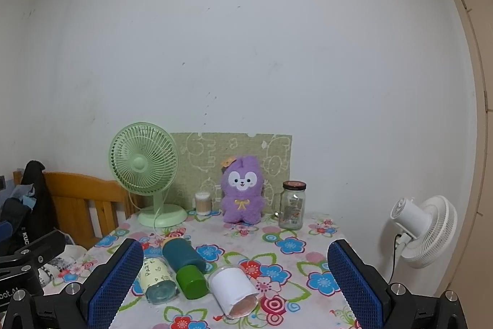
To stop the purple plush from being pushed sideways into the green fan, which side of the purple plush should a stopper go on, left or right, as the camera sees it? left
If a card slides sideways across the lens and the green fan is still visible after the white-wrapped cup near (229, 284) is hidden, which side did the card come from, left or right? right
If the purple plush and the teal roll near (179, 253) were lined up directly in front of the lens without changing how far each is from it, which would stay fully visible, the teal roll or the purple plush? the teal roll
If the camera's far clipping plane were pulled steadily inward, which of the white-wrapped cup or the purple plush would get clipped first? the purple plush
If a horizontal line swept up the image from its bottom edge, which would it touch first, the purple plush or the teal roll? the teal roll
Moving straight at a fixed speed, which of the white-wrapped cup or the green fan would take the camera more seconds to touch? the green fan
